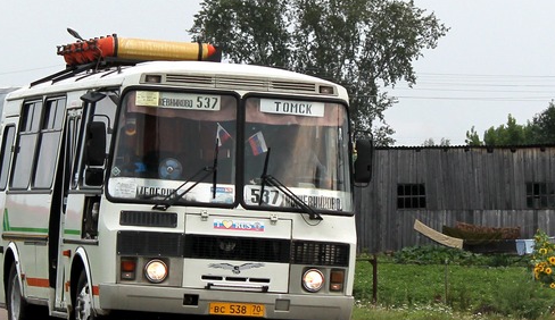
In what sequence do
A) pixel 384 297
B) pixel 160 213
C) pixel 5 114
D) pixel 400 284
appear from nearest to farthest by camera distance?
1. pixel 160 213
2. pixel 5 114
3. pixel 384 297
4. pixel 400 284

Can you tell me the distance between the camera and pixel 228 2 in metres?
78.7

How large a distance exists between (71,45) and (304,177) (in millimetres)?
4189

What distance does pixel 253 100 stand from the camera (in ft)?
51.9

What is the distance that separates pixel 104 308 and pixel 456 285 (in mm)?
22708

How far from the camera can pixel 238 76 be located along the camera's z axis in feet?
52.1

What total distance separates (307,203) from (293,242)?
41 cm

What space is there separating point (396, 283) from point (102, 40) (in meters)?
22.3

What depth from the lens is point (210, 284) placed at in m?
15.3

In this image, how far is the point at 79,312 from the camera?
642 inches

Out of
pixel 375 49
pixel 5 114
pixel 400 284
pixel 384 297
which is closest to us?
pixel 5 114

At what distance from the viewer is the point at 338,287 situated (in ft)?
51.5

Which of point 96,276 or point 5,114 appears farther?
point 5,114

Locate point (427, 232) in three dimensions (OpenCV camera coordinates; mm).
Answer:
(5235, 2521, 56116)

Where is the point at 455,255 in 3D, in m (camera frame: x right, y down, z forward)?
(6.06, 3.27, 54.68)

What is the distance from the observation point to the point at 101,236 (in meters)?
15.3

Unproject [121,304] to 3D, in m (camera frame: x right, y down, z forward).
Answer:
(-1.50, 1.38, 15.22)

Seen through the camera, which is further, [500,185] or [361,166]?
[500,185]

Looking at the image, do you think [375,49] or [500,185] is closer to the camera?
[500,185]

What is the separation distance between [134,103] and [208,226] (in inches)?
56.4

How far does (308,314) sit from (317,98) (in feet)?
7.27

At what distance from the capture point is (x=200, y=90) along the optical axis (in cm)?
1572

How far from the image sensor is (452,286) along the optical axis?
36362 mm
